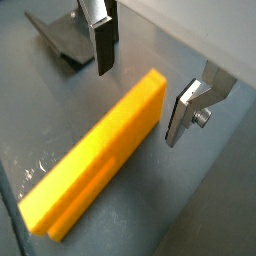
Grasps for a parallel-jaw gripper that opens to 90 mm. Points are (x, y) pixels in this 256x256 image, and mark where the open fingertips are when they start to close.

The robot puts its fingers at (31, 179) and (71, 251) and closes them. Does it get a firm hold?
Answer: No

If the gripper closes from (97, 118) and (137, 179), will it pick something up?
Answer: Yes

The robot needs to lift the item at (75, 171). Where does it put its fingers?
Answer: [[93, 124], [132, 182]]

